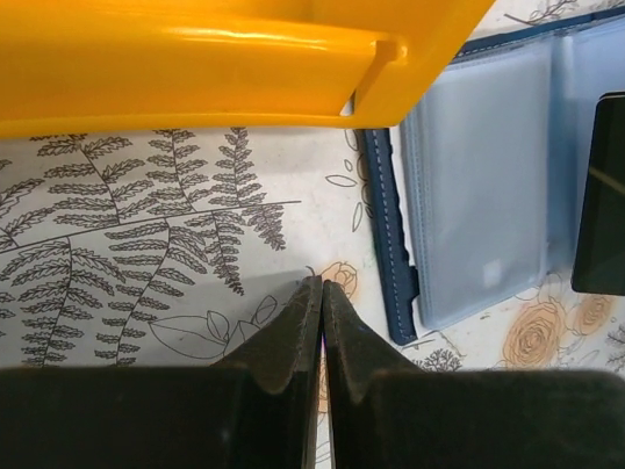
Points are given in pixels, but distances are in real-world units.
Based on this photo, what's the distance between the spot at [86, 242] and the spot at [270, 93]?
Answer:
~0.067 m
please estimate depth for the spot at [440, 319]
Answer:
~0.172 m
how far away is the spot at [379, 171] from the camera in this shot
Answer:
~0.147 m
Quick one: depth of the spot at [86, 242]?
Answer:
~0.123 m
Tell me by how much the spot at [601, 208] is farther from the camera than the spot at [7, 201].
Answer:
~0.053 m
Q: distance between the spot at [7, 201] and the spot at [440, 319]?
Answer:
~0.143 m
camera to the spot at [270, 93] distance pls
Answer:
~0.093 m
